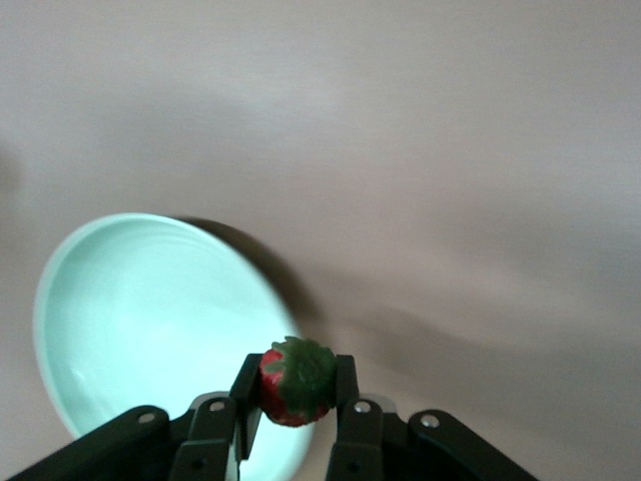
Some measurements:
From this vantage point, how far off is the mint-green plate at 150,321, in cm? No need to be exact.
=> 26 cm
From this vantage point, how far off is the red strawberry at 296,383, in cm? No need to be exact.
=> 13 cm
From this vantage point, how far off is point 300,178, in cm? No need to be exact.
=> 22 cm
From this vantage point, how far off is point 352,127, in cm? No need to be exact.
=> 20 cm
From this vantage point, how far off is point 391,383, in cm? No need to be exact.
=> 22 cm
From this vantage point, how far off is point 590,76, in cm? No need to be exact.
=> 17 cm
